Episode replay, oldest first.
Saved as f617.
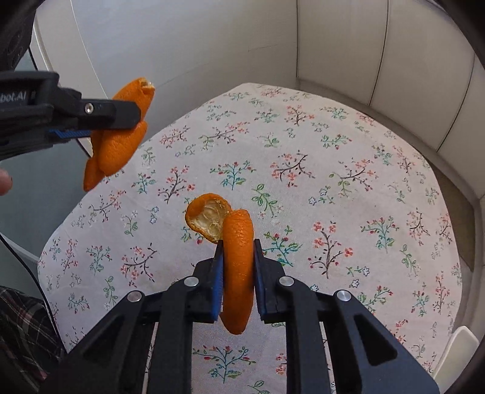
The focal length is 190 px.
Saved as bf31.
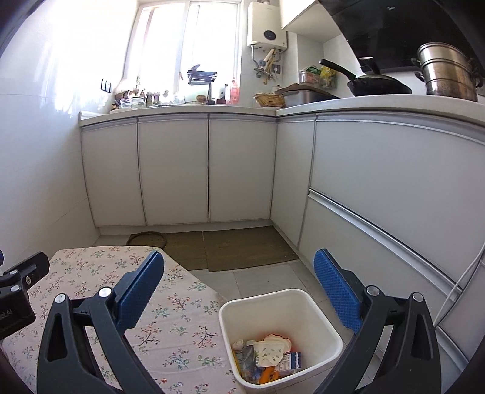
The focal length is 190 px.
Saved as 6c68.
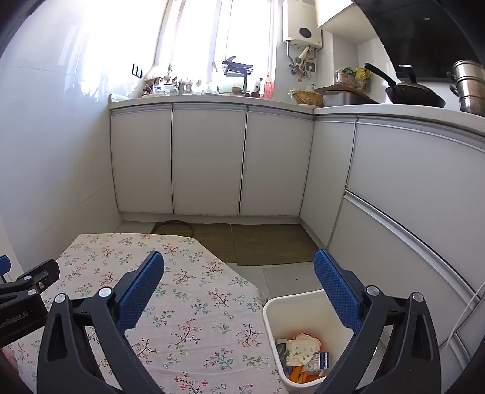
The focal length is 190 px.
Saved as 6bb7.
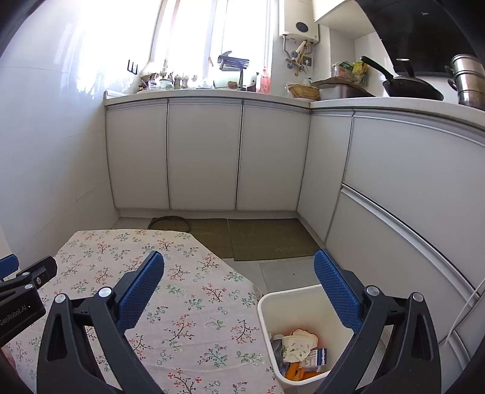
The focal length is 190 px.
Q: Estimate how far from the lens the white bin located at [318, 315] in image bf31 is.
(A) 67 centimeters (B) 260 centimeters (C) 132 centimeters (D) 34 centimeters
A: D
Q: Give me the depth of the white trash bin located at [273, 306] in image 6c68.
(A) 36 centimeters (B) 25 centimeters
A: A
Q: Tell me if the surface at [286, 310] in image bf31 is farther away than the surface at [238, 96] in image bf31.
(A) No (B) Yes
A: A
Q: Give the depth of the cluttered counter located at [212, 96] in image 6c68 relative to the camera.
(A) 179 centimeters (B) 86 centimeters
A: B
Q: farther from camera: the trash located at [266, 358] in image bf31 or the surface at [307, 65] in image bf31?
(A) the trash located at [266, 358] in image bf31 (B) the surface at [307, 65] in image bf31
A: B
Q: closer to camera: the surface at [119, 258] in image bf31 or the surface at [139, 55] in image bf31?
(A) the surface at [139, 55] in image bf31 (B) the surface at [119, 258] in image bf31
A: B
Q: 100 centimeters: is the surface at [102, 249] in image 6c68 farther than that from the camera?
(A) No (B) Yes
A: A
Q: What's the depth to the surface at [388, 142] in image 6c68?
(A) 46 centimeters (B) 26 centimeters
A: A
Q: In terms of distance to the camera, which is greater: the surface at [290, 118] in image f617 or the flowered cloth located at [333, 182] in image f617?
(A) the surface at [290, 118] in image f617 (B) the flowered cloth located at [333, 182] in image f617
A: A
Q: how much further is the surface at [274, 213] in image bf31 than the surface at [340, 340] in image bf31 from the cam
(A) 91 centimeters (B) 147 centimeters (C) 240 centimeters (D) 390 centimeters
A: A
